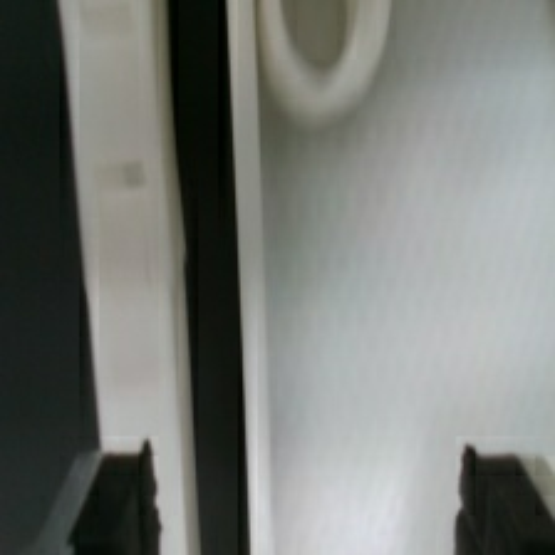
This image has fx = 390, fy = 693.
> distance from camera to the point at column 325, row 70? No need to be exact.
13 cm.
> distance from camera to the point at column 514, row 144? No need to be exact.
14 cm.
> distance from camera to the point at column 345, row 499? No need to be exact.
14 cm.
